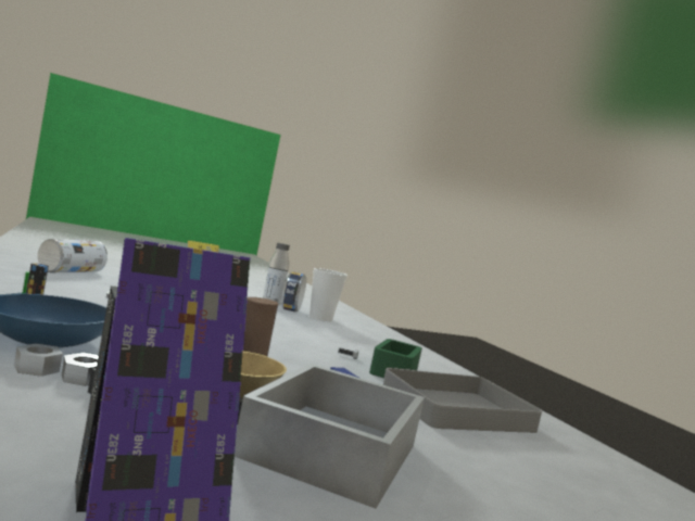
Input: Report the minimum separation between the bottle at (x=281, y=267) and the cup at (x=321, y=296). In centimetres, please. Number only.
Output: 7.6
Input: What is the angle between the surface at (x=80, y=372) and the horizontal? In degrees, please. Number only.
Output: 90
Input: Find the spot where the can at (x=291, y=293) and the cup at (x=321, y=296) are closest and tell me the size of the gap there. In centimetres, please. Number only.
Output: 1.8
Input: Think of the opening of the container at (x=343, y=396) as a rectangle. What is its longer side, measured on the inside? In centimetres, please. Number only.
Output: 13.9
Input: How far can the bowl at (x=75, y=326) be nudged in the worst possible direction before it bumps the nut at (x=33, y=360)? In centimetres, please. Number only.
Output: 2.1
